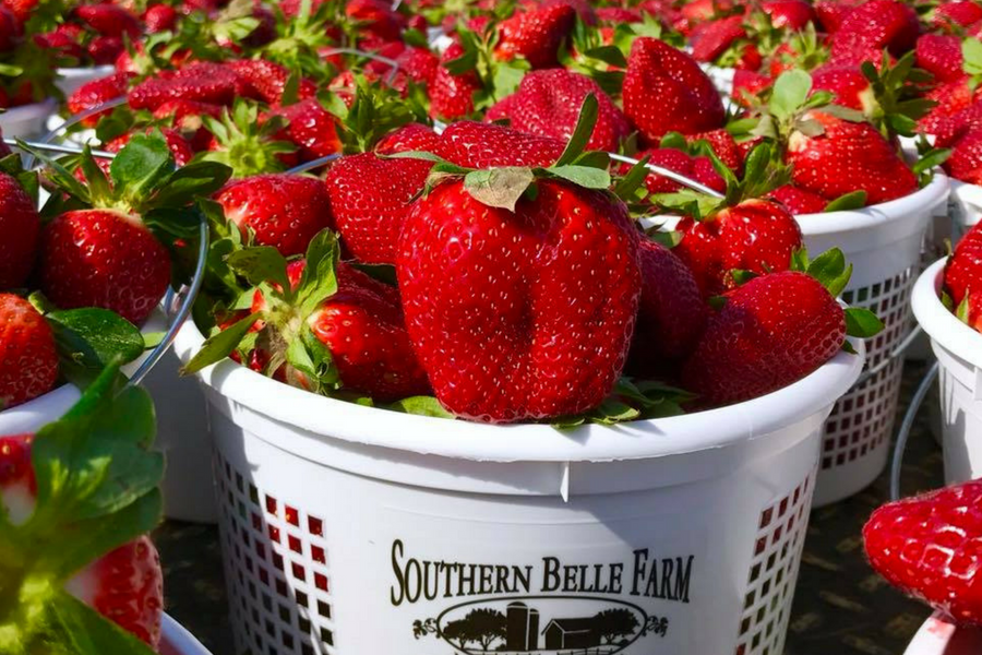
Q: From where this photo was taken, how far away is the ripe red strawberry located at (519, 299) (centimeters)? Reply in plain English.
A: Relative to the camera, the ripe red strawberry located at (519, 299) sits at a depth of 47.3 cm.
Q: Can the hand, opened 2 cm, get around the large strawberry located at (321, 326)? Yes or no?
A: No
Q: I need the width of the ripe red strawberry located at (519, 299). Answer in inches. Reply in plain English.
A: To fit around the ripe red strawberry located at (519, 299), the fingers should spread 2.5 in.
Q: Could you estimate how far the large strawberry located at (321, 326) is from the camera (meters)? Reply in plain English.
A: In this image, the depth of the large strawberry located at (321, 326) is roughly 0.508 m.
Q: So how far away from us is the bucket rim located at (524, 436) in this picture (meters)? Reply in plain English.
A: The depth of the bucket rim located at (524, 436) is 0.478 m.
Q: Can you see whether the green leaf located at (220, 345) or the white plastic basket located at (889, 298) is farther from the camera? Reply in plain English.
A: Looking at the green leaf located at (220, 345) and the white plastic basket located at (889, 298), the one further back is the white plastic basket.
